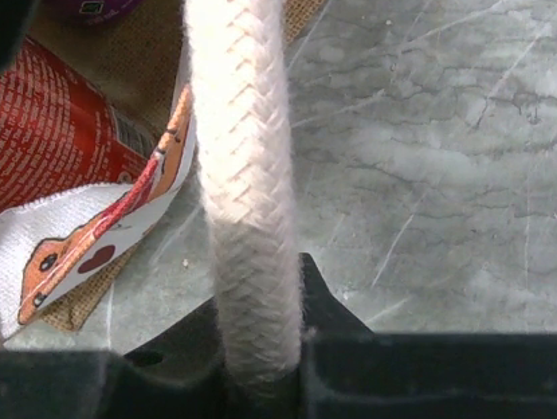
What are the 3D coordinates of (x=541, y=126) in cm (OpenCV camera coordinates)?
(9.7, -3.1, 19.0)

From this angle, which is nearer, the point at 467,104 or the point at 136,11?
the point at 467,104

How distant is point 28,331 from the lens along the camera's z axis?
0.24 metres

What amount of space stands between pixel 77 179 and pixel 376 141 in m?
0.11

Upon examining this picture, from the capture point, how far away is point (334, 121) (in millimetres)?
209

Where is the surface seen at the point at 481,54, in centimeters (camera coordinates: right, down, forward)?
(7.7, -5.9, 19.6)

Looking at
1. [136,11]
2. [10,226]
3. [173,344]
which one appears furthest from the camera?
[136,11]

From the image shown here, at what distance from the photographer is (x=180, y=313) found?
222 millimetres

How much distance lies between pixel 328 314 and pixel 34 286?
58 mm

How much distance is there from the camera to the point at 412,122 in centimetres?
20.1

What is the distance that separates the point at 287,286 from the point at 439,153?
0.15 metres

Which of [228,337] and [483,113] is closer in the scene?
[228,337]

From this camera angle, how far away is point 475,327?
0.632ft

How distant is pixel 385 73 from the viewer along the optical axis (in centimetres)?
20.5

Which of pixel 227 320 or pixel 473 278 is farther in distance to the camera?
pixel 473 278

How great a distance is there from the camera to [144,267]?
22.7 cm

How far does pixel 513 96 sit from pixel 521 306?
0.08 meters

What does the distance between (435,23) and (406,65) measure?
0.02 meters

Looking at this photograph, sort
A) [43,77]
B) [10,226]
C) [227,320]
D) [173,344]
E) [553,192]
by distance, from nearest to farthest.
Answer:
[227,320]
[173,344]
[10,226]
[43,77]
[553,192]

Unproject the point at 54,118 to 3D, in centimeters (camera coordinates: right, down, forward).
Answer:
(-6.3, -2.6, 15.1)

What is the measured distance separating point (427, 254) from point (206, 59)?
0.16m

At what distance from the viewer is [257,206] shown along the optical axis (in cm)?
5.6

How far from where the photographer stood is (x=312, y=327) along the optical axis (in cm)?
9.2
